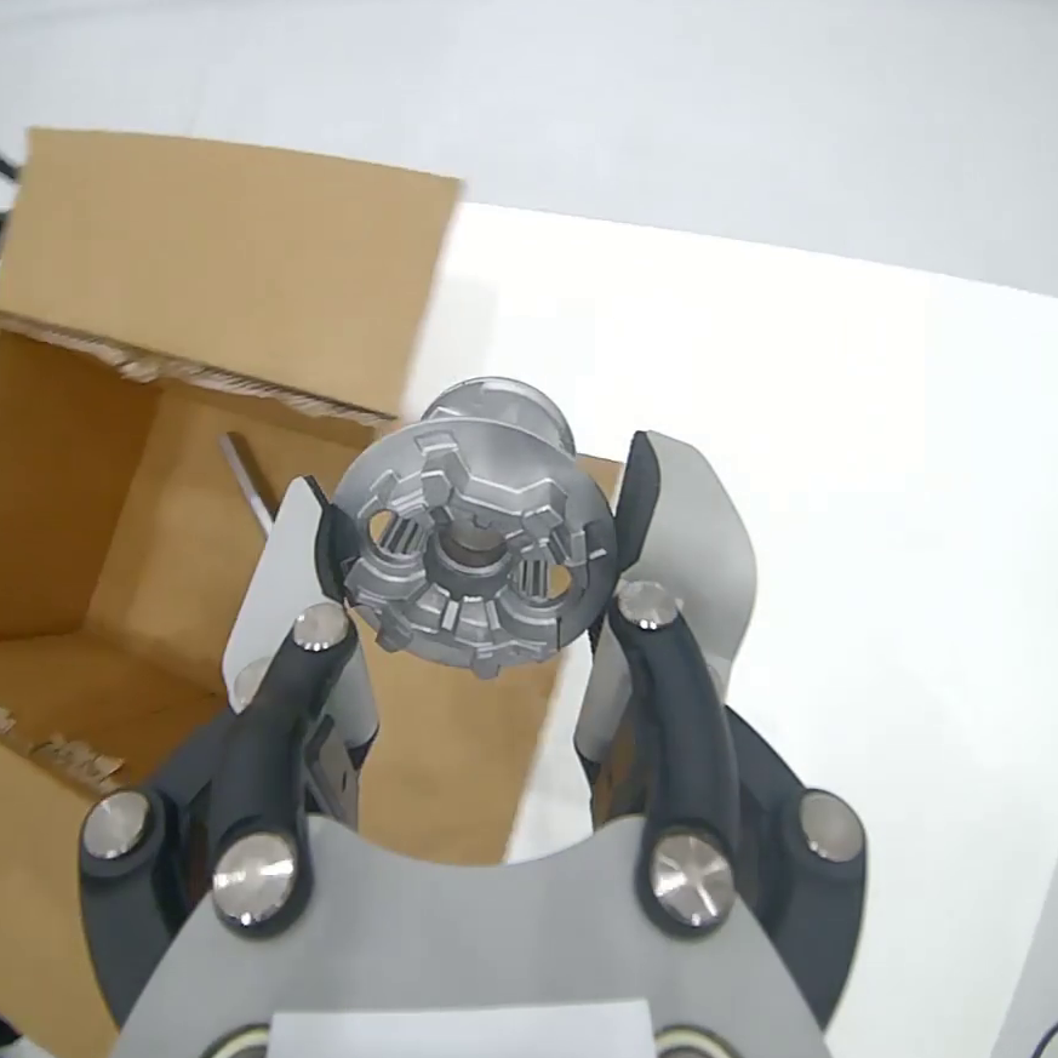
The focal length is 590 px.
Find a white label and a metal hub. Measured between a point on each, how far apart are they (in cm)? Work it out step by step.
White label: pixel (472, 1051), depth ~ 4.7 cm
Metal hub: pixel (475, 552), depth ~ 11.9 cm
Difference in the image plane ~ 2.9 cm
Depth difference = 11.9 - 4.7 = 7.2 cm
Total distance = sqrt(difference in the image plane**2 + depth difference**2) = sqrt(2.9**2 + 7.2**2) = 7.8 cm
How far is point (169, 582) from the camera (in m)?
0.47
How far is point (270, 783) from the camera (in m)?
0.07
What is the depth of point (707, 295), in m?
0.42
